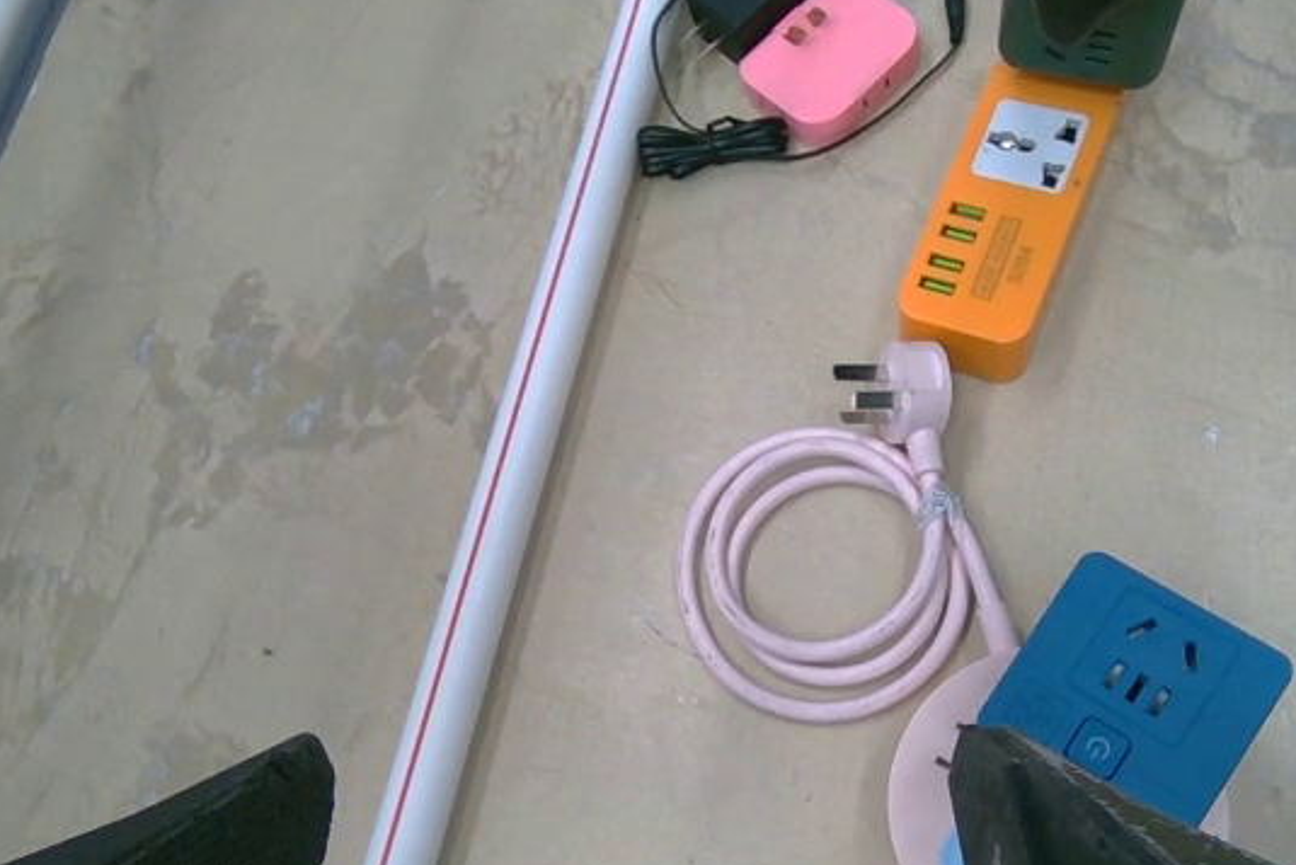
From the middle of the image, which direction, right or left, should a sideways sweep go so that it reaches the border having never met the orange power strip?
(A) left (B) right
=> (A)
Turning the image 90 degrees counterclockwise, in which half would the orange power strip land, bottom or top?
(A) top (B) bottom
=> (A)
